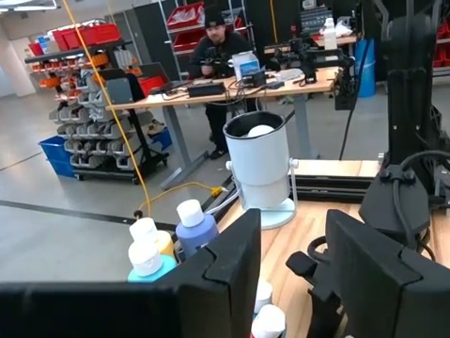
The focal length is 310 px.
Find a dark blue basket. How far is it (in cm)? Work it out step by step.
Position in the image: (53, 145)
Endpoints: (50, 137), (59, 161)
Size in pixels = sqrt((59 - 50)^2 + (161 - 137)^2) = 26 px
Physical size ≈ 27.2 cm
Depth = focal length * physical size / size in pixels = 310 * 27.2 / 26 = 324.3 cm
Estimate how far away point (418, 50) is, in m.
0.298
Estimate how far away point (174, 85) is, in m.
2.532
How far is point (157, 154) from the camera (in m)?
3.118
